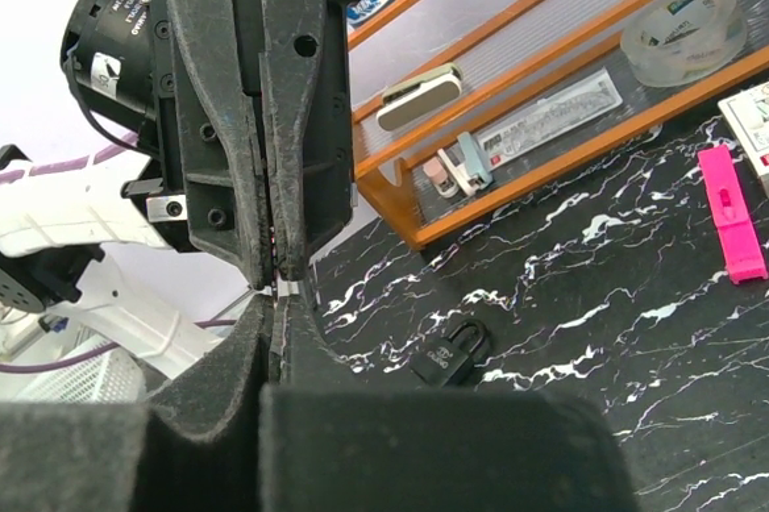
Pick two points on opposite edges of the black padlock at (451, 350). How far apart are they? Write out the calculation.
Physical size ~ 4.9 cm
Endpoints: (438, 337), (471, 370)
Size in the image = sqrt((471 - 438)**2 + (370 - 337)**2) = 47 px
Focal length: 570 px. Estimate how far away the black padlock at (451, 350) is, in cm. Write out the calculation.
Distance = focal length * physical size / size in the image = 570 * 4.9 / 47 = 59.4 cm
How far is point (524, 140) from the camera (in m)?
0.725
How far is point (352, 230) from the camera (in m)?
0.899
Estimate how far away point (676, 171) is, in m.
0.577
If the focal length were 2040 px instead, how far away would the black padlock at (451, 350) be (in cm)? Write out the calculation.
Distance = focal length * physical size / size in the image = 2040 * 4.9 / 47 = 212.7 cm
